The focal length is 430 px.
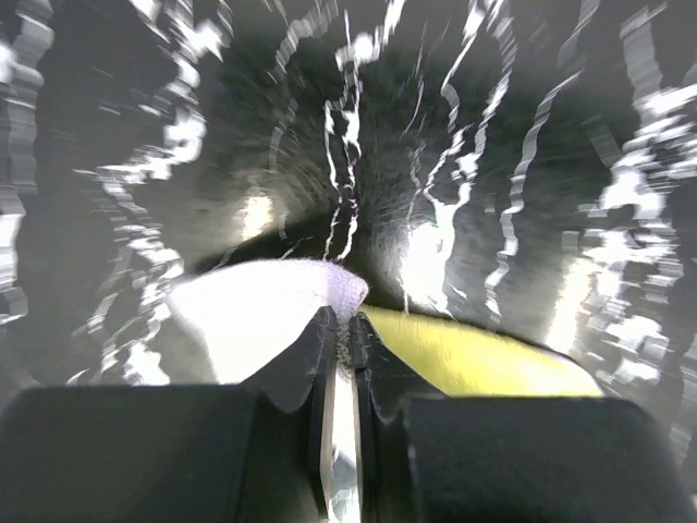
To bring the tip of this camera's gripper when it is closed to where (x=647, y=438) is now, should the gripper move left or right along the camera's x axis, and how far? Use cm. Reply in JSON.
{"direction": "right", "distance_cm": 2.4}

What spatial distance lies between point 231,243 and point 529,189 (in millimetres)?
173

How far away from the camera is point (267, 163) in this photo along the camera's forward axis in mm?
236

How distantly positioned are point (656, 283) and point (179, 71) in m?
0.296

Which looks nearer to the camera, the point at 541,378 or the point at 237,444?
the point at 237,444

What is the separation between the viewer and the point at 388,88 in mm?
225

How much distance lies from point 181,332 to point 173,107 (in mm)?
132

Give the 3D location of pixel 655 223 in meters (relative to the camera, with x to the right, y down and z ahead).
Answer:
(0.174, -0.024, 0.240)

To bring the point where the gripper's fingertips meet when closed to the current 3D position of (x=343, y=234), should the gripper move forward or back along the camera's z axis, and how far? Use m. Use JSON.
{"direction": "forward", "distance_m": 0.096}

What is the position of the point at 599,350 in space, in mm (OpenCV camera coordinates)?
(154, 52, 260)

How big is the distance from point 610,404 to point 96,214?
0.273 meters

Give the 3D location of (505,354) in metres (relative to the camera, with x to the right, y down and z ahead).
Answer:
(0.092, 0.053, 0.250)

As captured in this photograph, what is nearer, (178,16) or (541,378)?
(178,16)

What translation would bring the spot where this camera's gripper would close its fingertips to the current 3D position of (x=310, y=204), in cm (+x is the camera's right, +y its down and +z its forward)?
(-2.0, -5.4, 9.2)

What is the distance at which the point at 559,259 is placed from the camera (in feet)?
0.807

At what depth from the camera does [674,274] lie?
0.247 metres

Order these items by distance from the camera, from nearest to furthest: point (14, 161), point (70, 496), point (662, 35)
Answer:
point (70, 496) → point (662, 35) → point (14, 161)

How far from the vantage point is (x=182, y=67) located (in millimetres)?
224

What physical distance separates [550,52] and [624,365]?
0.190 meters

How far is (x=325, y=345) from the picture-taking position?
0.373ft

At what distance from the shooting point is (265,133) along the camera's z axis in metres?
0.232

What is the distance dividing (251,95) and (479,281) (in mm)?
166

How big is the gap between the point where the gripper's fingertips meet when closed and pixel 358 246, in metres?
0.102

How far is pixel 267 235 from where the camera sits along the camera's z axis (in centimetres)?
24.6

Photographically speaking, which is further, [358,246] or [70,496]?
[358,246]

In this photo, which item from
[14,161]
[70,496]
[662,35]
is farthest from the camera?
[14,161]

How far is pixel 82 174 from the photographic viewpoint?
0.239 m
